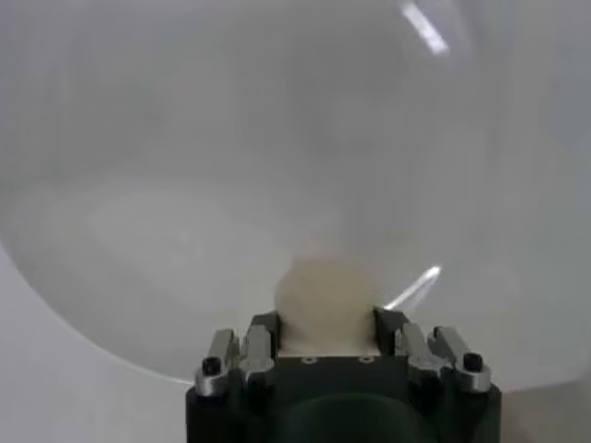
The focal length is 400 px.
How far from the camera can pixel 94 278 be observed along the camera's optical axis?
0.853ft

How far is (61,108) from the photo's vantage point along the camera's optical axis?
0.783 ft

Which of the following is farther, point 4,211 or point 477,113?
point 477,113

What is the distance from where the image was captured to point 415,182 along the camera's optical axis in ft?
0.988

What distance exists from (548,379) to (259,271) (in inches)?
12.42

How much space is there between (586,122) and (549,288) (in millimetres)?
150

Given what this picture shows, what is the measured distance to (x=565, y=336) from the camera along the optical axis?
1.217 ft

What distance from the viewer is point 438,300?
32.7cm

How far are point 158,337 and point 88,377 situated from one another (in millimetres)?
53

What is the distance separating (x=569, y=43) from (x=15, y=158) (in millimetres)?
407

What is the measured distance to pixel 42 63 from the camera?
0.233 m

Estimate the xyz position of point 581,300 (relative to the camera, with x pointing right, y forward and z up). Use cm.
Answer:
(27.6, 36.7, -7.6)

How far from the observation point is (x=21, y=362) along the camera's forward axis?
0.260 metres

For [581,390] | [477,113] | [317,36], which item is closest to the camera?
[317,36]

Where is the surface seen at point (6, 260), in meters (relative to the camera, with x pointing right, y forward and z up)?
(-0.177, 0.247, -0.024)

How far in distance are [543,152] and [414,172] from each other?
4.80 inches

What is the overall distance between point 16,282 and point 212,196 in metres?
0.132

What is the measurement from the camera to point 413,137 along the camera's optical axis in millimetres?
294

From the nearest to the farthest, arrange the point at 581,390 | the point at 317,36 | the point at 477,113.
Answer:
the point at 317,36
the point at 477,113
the point at 581,390

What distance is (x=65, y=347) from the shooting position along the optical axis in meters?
0.265

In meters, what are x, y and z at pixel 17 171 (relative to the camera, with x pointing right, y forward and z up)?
(-0.165, 0.240, 0.030)

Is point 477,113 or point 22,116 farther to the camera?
point 477,113
